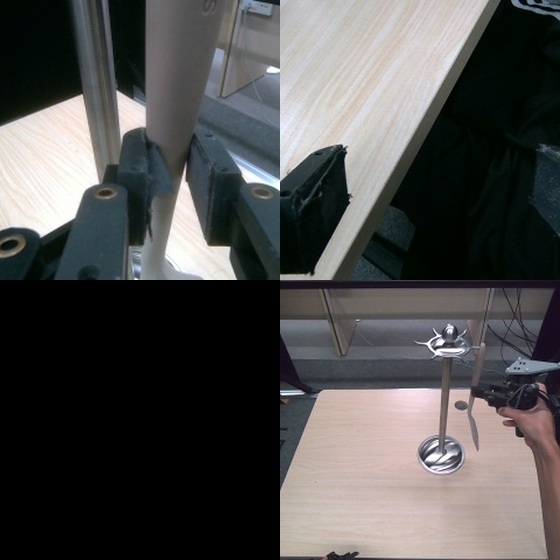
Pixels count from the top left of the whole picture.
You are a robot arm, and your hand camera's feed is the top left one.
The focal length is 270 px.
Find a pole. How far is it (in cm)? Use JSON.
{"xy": [93, 76], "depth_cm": 12.9}
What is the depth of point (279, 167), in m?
1.431
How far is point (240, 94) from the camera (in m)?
1.989
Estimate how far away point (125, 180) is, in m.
0.076
